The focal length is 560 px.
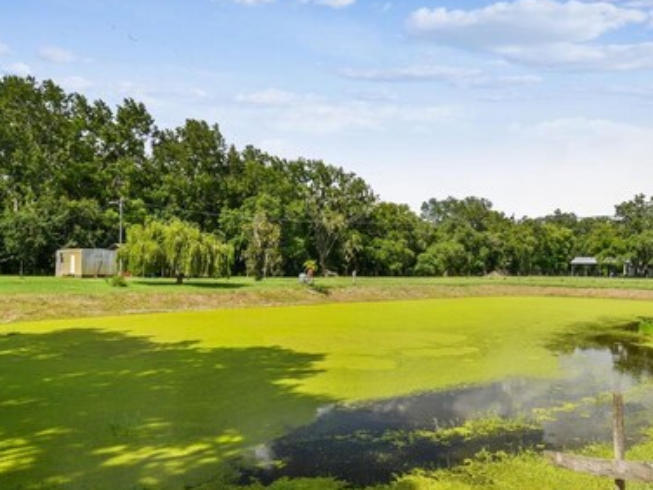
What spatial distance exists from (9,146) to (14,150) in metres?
0.90

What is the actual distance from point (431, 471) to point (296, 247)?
45085mm

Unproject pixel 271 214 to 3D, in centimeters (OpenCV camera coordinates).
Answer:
(-460, -260, 4986)

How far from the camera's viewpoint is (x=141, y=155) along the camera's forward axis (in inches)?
2271

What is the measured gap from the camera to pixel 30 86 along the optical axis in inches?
2158

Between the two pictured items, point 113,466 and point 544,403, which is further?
point 544,403

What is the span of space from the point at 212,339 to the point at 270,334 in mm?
1953

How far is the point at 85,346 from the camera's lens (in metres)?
15.3

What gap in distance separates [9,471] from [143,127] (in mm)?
55949

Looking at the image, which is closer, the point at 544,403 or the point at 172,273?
the point at 544,403

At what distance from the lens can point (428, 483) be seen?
6.24 metres

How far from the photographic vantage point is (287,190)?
5606 cm

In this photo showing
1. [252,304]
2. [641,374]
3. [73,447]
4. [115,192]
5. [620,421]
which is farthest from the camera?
[115,192]

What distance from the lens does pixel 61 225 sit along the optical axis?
145 feet

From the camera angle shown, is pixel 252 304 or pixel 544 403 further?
pixel 252 304

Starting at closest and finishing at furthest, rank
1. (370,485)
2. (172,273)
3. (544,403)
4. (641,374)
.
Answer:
1. (370,485)
2. (544,403)
3. (641,374)
4. (172,273)

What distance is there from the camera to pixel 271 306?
2798cm

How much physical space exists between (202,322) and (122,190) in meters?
33.9

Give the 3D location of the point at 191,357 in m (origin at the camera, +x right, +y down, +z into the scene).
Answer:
(-3.23, 2.75, 13.99)

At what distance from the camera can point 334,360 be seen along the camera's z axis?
545 inches

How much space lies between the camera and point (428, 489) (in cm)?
609

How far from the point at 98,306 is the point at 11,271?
2689 centimetres

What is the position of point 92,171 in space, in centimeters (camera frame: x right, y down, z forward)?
(-2022, -639, 5171)
